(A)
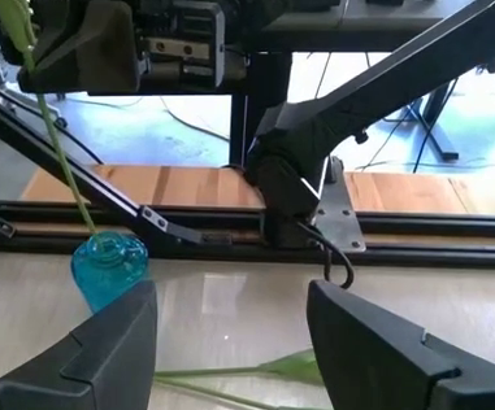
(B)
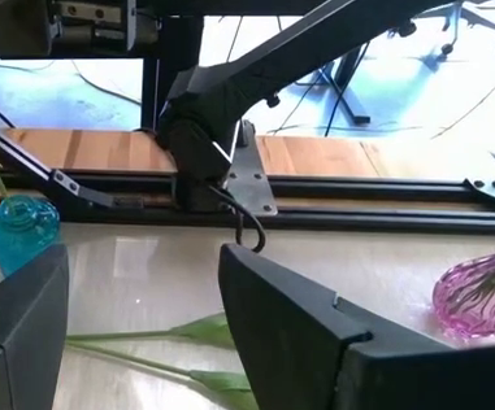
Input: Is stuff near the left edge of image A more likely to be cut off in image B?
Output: Yes.
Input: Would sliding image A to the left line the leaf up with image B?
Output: Yes.
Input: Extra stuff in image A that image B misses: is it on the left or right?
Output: Left.
